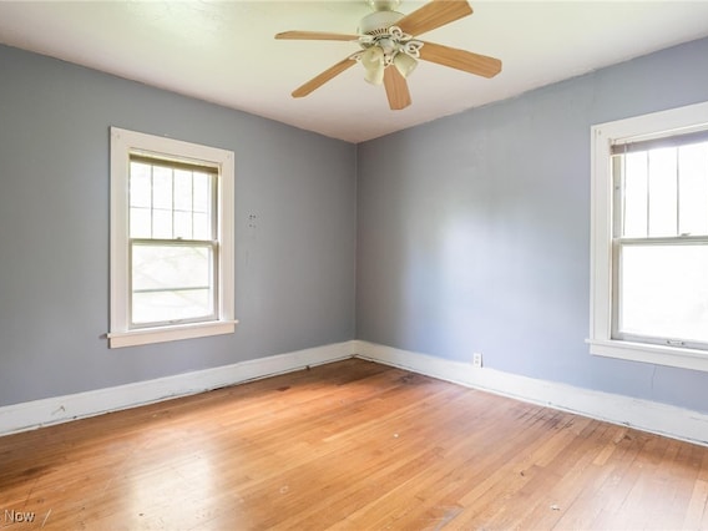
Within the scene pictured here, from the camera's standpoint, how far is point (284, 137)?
4126mm

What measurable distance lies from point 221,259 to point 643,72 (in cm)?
361

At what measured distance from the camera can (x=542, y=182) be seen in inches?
126

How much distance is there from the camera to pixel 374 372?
4136mm

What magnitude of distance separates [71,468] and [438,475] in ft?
6.69

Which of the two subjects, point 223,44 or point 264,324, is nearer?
point 223,44

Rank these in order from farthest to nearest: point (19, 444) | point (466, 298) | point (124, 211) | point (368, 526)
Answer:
1. point (466, 298)
2. point (124, 211)
3. point (19, 444)
4. point (368, 526)

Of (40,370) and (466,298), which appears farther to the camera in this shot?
(466,298)

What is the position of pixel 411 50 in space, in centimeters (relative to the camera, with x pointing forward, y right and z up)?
(212, 31, 116)

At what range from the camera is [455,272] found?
3805 millimetres

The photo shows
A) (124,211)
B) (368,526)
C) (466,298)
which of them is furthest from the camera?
(466,298)

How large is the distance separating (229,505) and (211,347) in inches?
74.7

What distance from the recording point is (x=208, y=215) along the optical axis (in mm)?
3661

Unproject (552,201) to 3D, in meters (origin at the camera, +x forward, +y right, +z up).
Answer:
(3.14, 1.60, 0.52)

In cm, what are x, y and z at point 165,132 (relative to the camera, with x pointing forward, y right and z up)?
(332, -157, 110)

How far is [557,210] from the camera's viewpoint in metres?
3.11

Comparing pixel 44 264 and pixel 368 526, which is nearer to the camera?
pixel 368 526

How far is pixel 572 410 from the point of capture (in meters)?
3.00

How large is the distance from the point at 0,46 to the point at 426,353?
409 cm

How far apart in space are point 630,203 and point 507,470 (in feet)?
6.82

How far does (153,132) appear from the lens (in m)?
3.26

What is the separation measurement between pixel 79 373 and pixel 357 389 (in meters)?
2.17

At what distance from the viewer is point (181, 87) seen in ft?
10.7
